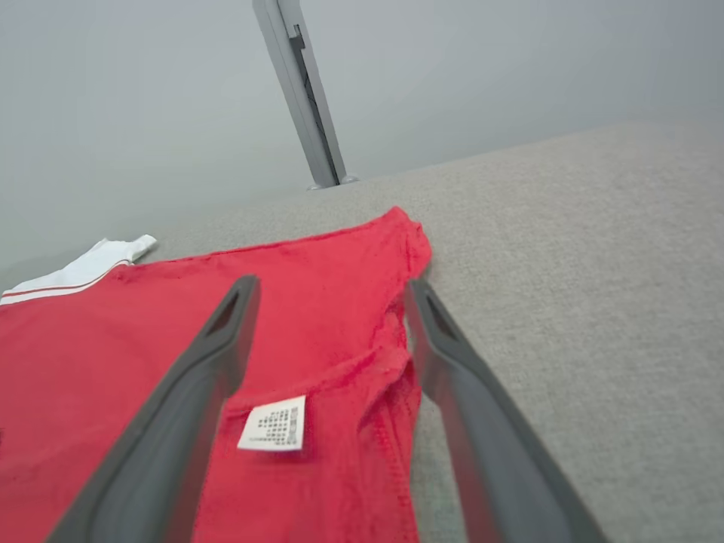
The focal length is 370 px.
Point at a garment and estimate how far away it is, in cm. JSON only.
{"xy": [104, 354], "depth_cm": 25.6}
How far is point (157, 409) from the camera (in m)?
0.06
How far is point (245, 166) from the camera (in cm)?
69.3
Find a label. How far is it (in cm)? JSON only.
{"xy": [274, 424], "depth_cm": 15.5}
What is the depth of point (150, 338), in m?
0.26
